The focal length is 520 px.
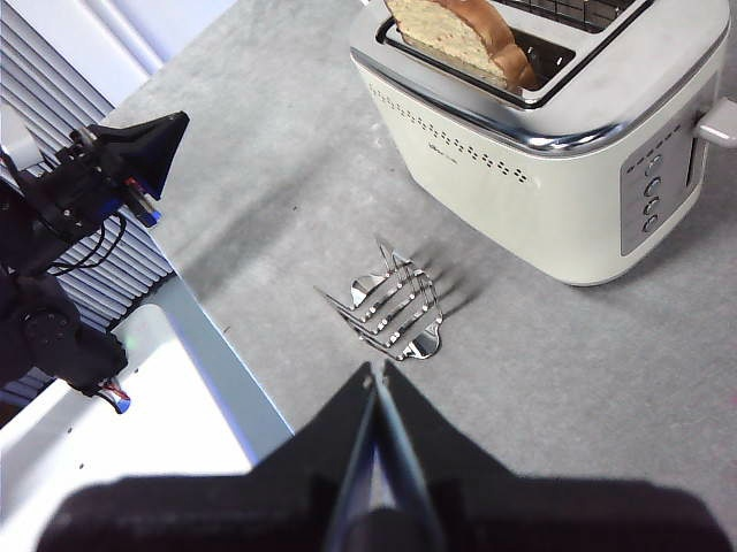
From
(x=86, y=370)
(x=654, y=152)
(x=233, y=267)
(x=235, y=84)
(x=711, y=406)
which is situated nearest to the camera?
(x=654, y=152)

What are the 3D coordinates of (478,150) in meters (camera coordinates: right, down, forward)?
(0.066, -0.081, 0.338)

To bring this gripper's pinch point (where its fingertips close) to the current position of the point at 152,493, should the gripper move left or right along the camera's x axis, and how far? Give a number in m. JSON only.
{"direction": "left", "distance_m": 0.025}

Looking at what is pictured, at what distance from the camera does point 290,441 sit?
0.293 feet

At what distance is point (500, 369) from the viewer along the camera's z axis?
0.417m

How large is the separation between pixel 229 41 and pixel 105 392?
58.4cm

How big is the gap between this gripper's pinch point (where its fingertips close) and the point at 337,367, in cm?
35.7

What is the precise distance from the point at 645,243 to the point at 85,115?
141.6cm

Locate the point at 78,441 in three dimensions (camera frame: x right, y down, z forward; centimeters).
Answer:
(-30.7, 17.2, 53.6)

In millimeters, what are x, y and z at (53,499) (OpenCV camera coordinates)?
(-320, 223, 513)

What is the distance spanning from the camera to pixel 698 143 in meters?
0.338

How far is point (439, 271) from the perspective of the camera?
48.3cm

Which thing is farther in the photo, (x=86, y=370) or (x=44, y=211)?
(x=86, y=370)

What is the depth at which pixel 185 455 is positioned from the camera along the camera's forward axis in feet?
1.577

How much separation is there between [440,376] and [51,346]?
353mm

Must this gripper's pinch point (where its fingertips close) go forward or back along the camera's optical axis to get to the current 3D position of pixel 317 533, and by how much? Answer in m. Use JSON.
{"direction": "back", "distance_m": 0.062}

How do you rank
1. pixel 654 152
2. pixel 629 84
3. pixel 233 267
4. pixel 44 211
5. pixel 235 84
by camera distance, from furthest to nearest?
pixel 235 84 → pixel 233 267 → pixel 44 211 → pixel 654 152 → pixel 629 84

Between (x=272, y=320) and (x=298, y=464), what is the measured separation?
0.459 meters

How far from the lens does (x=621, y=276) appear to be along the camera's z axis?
1.368 ft

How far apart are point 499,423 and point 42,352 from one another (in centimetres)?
40.6

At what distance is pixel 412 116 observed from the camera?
0.384 m

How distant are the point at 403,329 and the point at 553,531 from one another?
0.415 meters

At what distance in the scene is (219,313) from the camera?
0.560 metres

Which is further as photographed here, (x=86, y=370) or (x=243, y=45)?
(x=243, y=45)

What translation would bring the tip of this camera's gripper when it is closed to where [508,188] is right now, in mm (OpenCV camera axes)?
(86, -87, 223)

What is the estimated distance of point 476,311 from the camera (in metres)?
0.450

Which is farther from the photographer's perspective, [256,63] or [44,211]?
[256,63]
